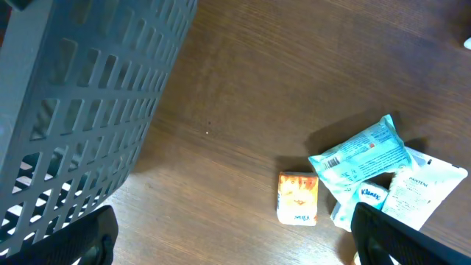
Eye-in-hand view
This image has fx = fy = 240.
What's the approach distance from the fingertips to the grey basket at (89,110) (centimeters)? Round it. About 11 cm along the axis.
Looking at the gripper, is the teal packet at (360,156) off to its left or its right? That's right.
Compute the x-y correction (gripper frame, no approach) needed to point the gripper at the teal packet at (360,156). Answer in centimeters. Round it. Move 17 cm right and 10 cm down.
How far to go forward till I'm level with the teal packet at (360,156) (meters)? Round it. About 0.20 m.
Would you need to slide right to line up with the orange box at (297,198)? yep
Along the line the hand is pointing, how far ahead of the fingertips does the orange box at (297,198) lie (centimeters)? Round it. 20 cm.
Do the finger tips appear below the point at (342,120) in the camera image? Yep.
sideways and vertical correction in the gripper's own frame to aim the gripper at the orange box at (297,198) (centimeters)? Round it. You'd move 9 cm right and 16 cm down.
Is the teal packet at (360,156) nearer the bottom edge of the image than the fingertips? Nope.
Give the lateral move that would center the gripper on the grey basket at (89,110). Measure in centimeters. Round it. From here, 12 cm left.
